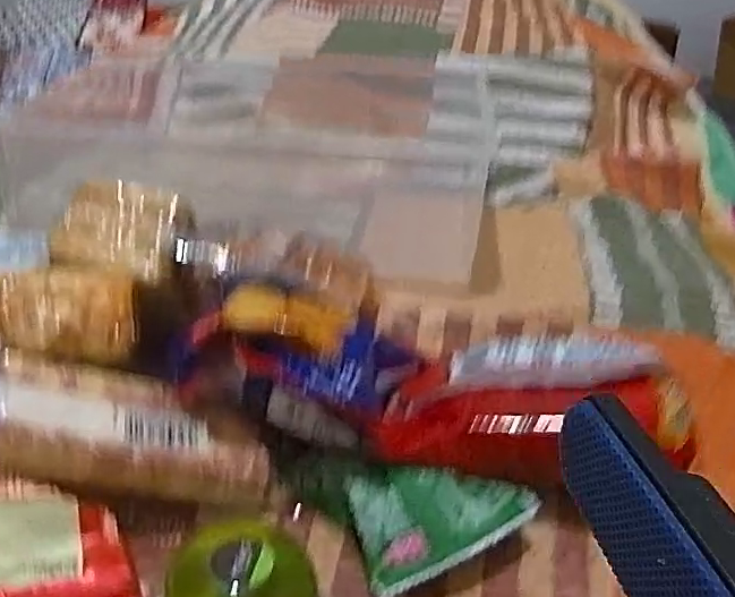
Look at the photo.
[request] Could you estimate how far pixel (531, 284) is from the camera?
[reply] About 34.0 cm.
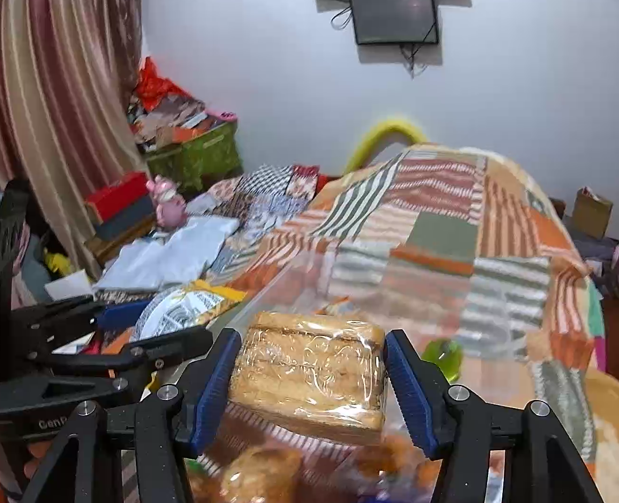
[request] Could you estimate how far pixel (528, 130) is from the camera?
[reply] About 105.4 cm.
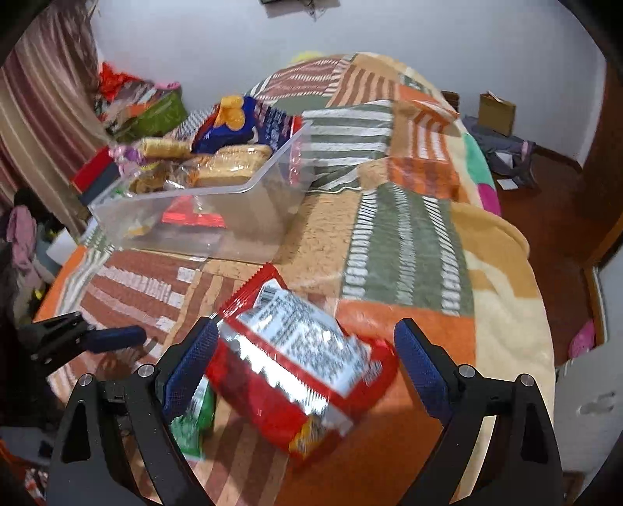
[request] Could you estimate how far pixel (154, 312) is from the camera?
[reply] About 18.5 cm.
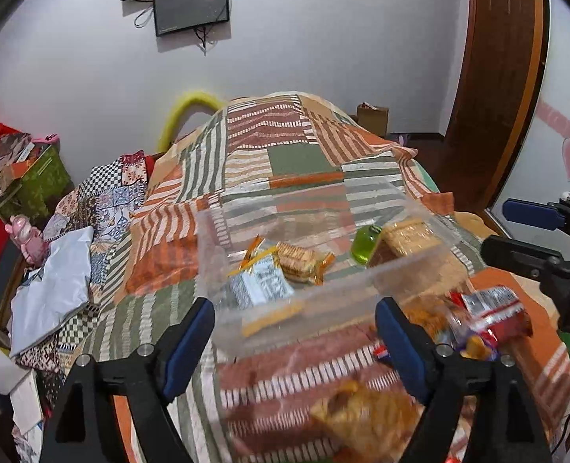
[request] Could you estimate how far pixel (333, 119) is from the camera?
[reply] About 63.9 cm.
